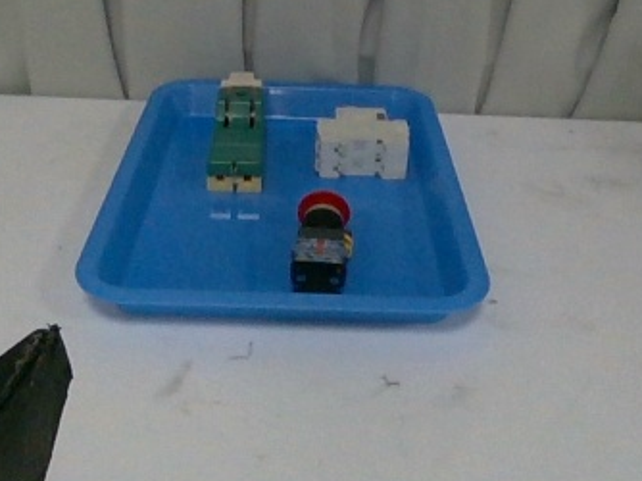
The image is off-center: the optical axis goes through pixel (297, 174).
- What translation vector, in inches, points from the camera to the component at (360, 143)? Axes: x right, y down, z forward.
= (2.0, -1.0, 24.6)
